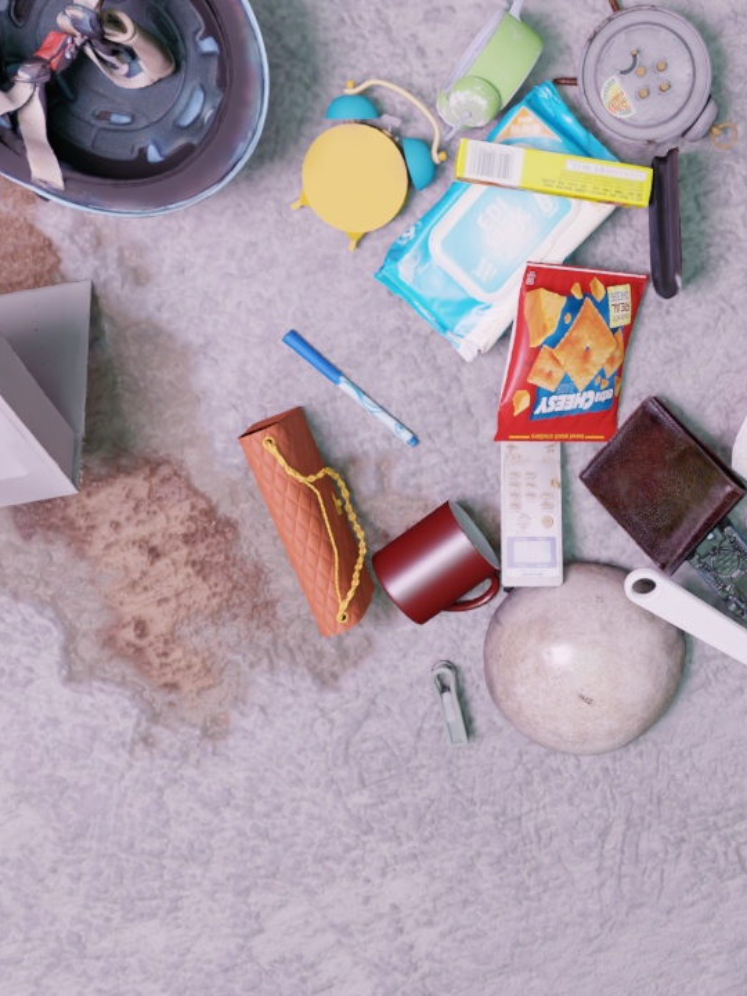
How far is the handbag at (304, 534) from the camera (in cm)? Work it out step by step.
Edges: (272, 416), (359, 621)
Actual span parallel to the image plane ≈ 18.3 cm
Apparent span = sqrt((359 - 272)^2 + (621 - 416)^2) = 223 px
Focal length ≈ 1270 px
Depth = focal length * actual span / apparent span = 1270 * 18.3 / 223 = 104.2 cm
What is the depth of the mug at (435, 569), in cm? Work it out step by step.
Edges: (394, 604), (486, 537)
Actual span parallel to the image plane ≈ 9.6 cm
Apparent span = sqrt((486 - 394)^2 + (604 - 537)^2) = 114 px
Depth = focal length * actual span / apparent span = 1270 * 9.6 / 114 = 106.9 cm
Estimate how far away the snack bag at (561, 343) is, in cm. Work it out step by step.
Edges: (586, 268), (554, 442)
Actual span parallel to the image plane ≈ 14.3 cm
Apparent span = sqrt((586 - 554)^2 + (442 - 268)^2) = 177 px
Depth = focal length * actual span / apparent span = 1270 * 14.3 / 177 = 102.6 cm
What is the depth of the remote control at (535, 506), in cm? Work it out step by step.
Edges: (531, 442), (531, 586)
Actual span parallel to the image plane ≈ 12.1 cm
Apparent span = 586 - 442 = 144 px
Depth = focal length * actual span / apparent span = 1270 * 12.1 / 144 = 106.7 cm
